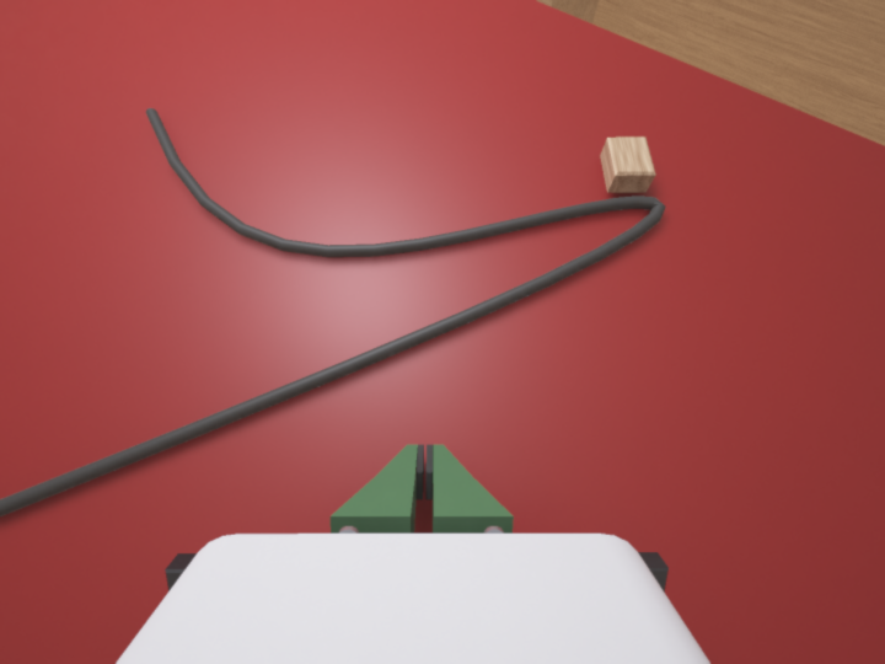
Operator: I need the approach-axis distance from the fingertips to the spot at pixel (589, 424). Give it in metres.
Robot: 0.009 m
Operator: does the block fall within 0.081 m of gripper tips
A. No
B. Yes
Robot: A
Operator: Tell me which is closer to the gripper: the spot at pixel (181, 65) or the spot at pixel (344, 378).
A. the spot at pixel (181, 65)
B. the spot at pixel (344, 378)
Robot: B
